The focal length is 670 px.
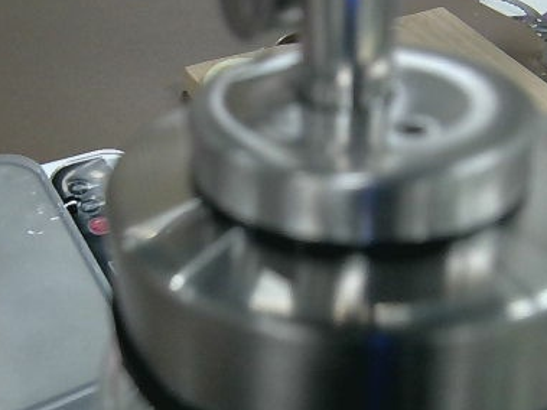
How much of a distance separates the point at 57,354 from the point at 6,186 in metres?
0.097

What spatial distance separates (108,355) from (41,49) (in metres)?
0.275

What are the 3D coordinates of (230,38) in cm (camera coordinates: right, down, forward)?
(-3.2, -12.3, 50.1)

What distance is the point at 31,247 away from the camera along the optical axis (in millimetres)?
287

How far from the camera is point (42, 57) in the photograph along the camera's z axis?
0.452 meters

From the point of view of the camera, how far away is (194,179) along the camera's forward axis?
10.48 inches

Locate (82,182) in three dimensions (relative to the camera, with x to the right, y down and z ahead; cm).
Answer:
(-9.8, -1.1, 34.3)

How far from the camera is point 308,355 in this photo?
21.7 centimetres

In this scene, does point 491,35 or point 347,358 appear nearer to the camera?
point 347,358

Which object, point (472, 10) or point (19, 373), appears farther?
point (472, 10)

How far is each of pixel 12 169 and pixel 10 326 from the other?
0.093 m

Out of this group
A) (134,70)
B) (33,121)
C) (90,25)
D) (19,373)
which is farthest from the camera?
(90,25)

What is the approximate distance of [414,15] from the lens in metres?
0.536

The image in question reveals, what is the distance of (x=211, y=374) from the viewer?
22.6 centimetres

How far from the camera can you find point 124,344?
0.842 ft

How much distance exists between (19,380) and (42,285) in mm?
45

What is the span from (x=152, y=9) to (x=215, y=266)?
33.8 centimetres

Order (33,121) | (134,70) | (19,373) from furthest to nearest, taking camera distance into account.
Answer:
1. (134,70)
2. (33,121)
3. (19,373)

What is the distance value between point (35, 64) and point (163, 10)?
0.116 m

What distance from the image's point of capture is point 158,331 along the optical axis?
234 millimetres

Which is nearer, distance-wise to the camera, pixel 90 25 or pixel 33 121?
pixel 33 121

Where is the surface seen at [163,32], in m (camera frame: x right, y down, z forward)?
(-0.080, -0.126, 0.495)

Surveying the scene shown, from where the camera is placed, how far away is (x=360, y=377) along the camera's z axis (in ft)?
0.739
